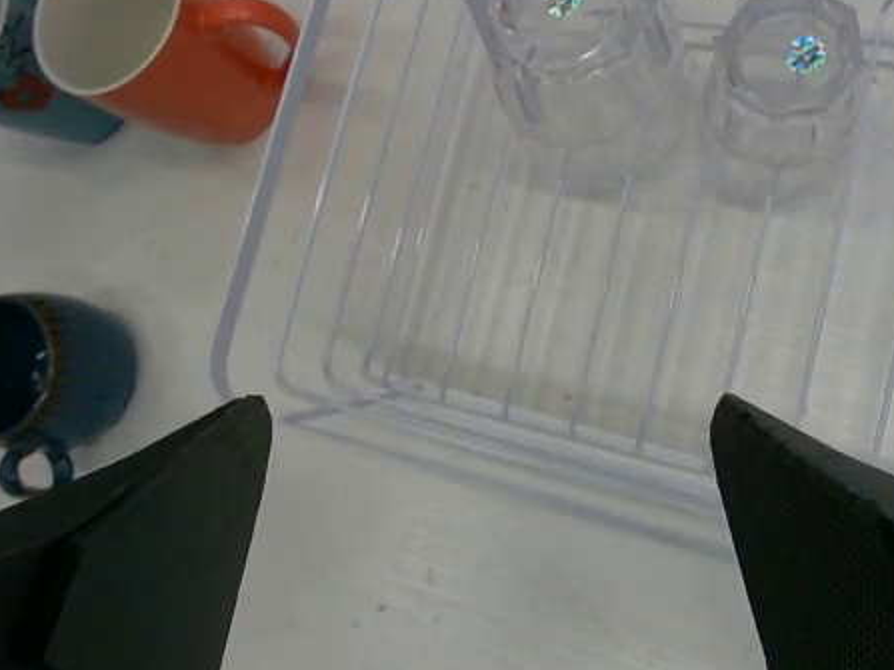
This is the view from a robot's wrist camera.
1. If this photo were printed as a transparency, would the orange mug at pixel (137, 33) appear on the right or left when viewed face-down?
right
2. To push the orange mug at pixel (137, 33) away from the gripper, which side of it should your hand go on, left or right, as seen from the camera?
right
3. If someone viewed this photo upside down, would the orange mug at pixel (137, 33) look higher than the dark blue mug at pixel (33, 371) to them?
no
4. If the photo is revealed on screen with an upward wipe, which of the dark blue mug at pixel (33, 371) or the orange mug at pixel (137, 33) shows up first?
the dark blue mug
